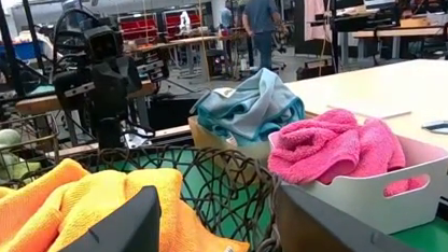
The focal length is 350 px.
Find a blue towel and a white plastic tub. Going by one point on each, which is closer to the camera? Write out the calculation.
Blue towel: at (243, 114), depth ≈ 61.3 cm
White plastic tub: at (404, 211), depth ≈ 38.7 cm
Comparison: 38.7 < 61.3
Closer to the camera: white plastic tub
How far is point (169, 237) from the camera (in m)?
0.276
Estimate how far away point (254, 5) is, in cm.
440.5
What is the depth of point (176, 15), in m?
4.996
